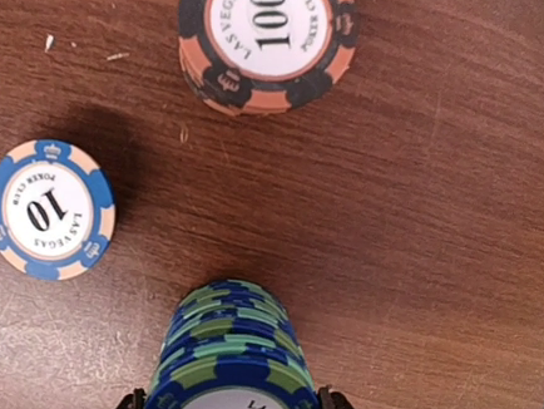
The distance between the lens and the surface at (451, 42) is 0.134 m.
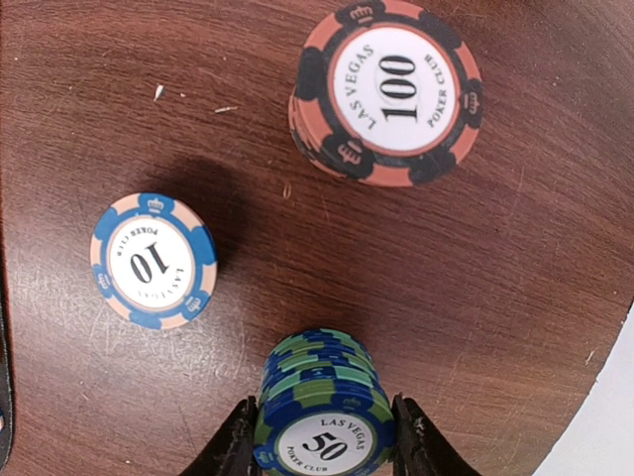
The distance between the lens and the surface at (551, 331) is 0.126 m.
